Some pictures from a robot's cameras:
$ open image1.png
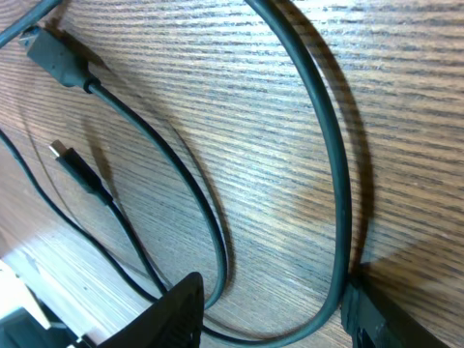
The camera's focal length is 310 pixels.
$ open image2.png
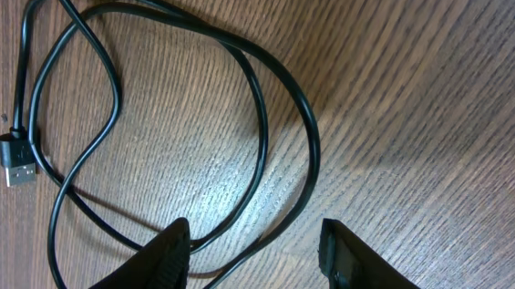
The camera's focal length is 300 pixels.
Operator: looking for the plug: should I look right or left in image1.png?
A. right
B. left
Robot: B
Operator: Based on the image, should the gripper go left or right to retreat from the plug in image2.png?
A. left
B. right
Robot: B
